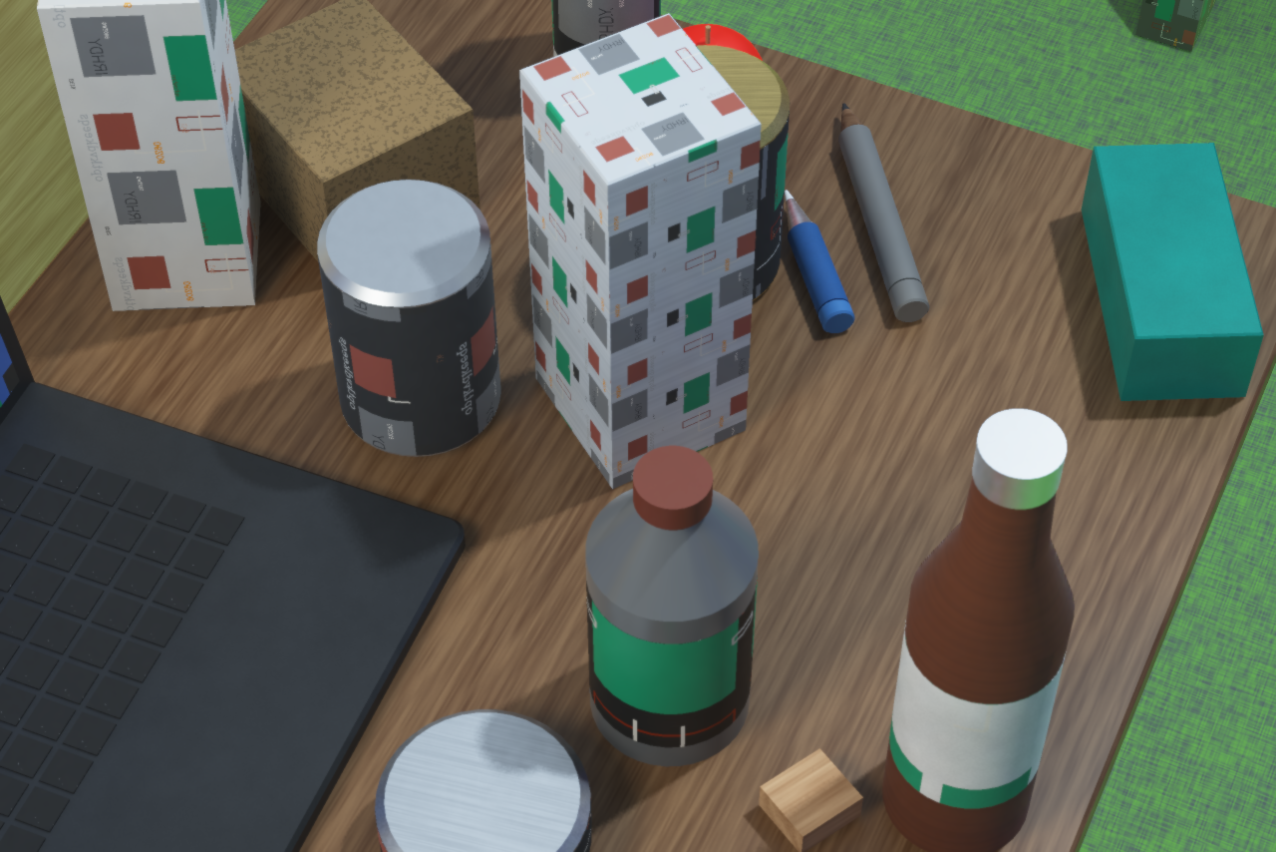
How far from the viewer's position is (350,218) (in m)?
1.075

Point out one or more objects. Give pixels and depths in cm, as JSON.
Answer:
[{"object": "bottle", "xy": [671, 613], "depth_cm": 94.9}]

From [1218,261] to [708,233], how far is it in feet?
0.874

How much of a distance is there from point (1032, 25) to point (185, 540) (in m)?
1.788

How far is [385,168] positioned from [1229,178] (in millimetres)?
1570

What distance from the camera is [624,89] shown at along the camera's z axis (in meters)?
1.002

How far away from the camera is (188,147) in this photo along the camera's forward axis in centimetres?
110.7

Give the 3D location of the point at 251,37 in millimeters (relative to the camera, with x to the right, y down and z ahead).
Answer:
(-202, -203, 1308)

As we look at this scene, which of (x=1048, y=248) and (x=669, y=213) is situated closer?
(x=669, y=213)

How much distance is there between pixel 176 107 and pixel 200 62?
2.9 centimetres

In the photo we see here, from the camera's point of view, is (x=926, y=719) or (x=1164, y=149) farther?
(x=1164, y=149)

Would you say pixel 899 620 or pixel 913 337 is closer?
pixel 899 620

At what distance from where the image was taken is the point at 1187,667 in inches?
85.94

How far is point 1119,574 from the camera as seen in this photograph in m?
1.093

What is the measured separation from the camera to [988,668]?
89.8 cm

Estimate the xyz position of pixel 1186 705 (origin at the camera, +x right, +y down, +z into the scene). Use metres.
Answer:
(0.473, 0.241, 2.159)

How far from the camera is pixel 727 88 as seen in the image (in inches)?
39.45

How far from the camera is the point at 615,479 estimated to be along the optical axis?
1117 mm
